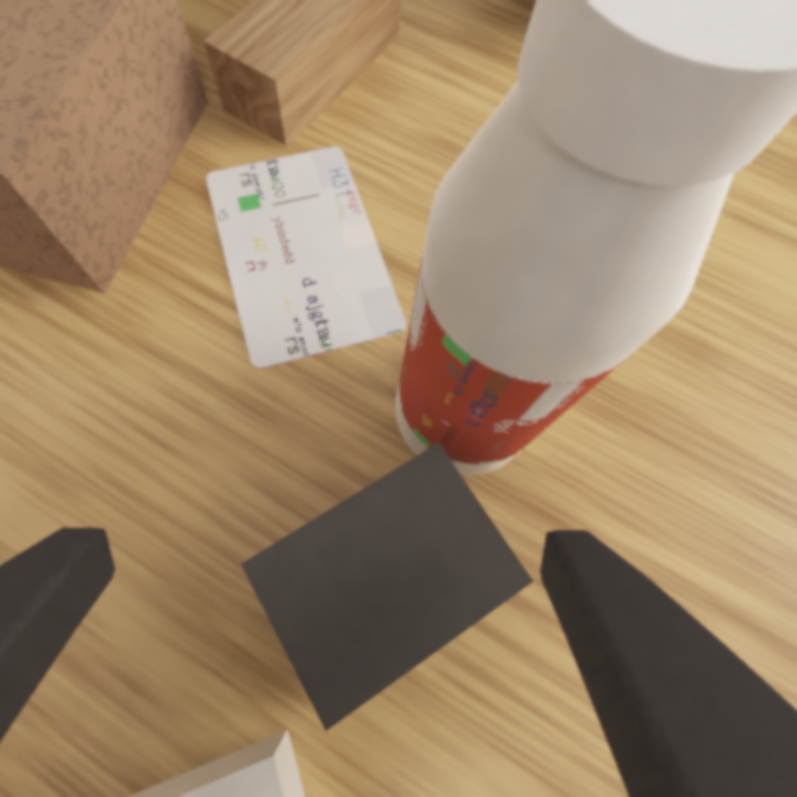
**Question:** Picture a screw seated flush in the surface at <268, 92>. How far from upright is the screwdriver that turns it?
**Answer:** 90 deg

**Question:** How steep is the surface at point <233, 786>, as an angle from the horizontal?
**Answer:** 1 deg

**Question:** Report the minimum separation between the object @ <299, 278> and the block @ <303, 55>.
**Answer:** 0.6 cm

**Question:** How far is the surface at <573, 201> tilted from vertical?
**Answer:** 20 deg

